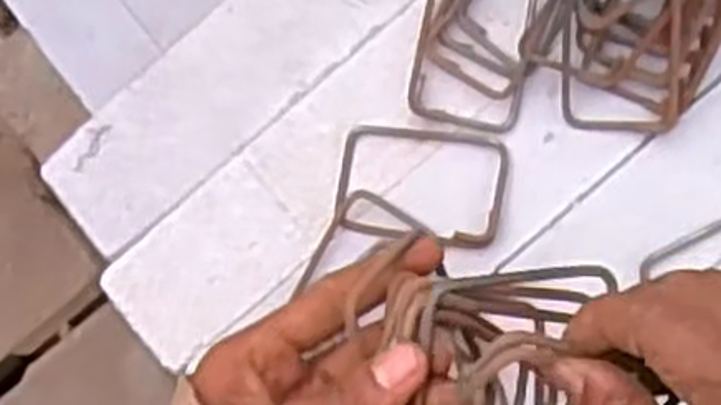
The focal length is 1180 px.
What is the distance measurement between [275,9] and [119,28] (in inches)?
10.24

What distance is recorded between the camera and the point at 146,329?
68.4 centimetres

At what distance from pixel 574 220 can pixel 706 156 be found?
0.08 m

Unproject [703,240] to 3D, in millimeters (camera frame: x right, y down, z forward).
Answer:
(187, 21, 633)

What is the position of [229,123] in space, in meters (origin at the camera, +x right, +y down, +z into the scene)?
(-0.076, -0.046, 0.688)

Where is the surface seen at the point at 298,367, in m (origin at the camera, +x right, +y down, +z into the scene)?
(-0.022, 0.060, 0.432)

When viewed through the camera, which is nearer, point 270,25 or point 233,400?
point 233,400

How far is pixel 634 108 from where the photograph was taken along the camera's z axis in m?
0.64

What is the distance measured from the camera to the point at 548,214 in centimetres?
64.6

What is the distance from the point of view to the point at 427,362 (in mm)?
404

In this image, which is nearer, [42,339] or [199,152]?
[199,152]

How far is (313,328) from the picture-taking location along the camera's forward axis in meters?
0.44

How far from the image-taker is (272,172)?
67.9cm

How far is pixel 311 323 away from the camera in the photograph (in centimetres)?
43.5

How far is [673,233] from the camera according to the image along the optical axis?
63.5 cm

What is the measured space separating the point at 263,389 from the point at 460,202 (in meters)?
0.26

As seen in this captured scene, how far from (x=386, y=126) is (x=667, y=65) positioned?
16.0 centimetres

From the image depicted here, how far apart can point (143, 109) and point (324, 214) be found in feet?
0.41

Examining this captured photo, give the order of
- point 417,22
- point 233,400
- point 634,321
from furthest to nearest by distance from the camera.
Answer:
point 417,22
point 233,400
point 634,321

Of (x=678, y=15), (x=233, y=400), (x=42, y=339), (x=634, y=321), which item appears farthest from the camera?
(x=42, y=339)

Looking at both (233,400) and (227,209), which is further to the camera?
(227,209)

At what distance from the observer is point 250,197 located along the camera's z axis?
2.227 feet

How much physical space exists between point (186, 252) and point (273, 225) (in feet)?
0.17
